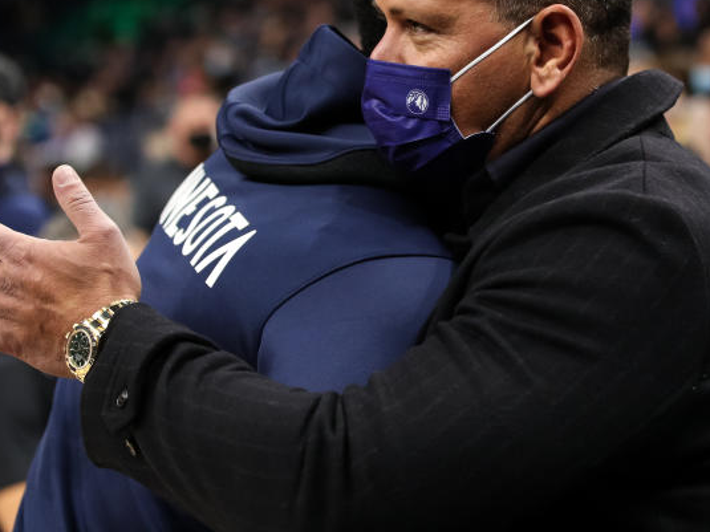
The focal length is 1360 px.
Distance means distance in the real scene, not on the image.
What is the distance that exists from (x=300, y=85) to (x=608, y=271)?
1.87 feet

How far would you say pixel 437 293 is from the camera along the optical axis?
4.78ft

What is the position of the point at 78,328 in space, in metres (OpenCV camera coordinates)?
(-0.28, 0.06, 1.40)

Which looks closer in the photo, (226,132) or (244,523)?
(244,523)

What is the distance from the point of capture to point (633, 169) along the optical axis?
4.50 ft

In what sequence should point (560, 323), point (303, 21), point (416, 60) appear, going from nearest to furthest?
point (560, 323), point (416, 60), point (303, 21)

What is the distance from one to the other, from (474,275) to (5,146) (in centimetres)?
295

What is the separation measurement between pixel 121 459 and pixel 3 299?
8.0 inches

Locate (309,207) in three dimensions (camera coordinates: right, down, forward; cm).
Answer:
(-5, -6, 151)

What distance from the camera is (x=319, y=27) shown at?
1.78 m

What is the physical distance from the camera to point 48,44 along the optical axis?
18738mm

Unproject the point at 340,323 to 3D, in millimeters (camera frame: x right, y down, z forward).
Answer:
(-15, 58, 1401)

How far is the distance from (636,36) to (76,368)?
8059 mm

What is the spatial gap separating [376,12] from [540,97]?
366 millimetres

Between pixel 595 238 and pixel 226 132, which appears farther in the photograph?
pixel 226 132

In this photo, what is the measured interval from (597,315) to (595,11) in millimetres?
448

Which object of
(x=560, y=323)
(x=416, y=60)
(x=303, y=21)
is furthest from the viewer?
(x=303, y=21)

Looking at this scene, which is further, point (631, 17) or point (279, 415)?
point (631, 17)

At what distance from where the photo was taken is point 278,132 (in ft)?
5.33

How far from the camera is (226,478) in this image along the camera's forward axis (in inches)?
51.3

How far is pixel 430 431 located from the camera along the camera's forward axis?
48.9 inches

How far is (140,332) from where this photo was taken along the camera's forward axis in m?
1.38

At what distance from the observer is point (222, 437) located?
1300 millimetres
